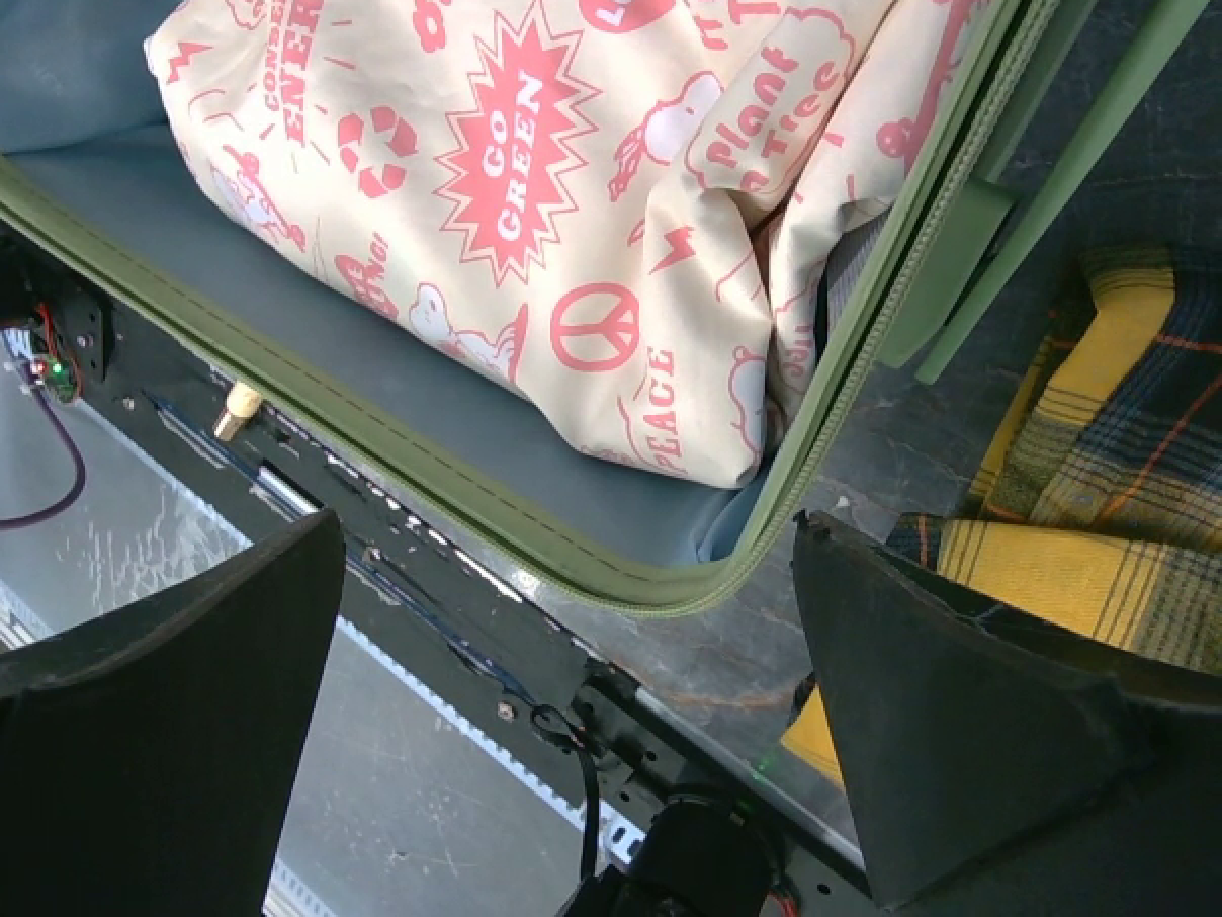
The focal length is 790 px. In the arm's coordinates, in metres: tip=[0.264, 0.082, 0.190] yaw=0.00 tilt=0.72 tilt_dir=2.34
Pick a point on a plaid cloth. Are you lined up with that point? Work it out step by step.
Plaid cloth: pixel (1089, 523)
Spot straight below the gripper: (738, 385)
Offset right in the picture: about 0.096 m
Offset up in the picture: about -0.043 m
Picture right, in the arm's axes = (cos(yaw), sin(yaw)) = (cos(0.00), sin(0.00)) = (1.000, 0.000)
Picture up, in the arm's axes = (-sin(yaw), cos(yaw)) = (0.000, 1.000)
Move = offset right * picture right + offset up * picture up = 0.096 * (1.000, 0.000) + (-0.043) * (0.000, 1.000) = (0.096, -0.043) m
Goal = tip + move = (0.264, 0.082) + (0.096, -0.043) = (0.360, 0.039) m
Length of the move = sqrt(0.096^2 + (-0.043)^2) = 0.105 m
Lined up (within 0.02 m)? 0.105 >= 0.02, so no
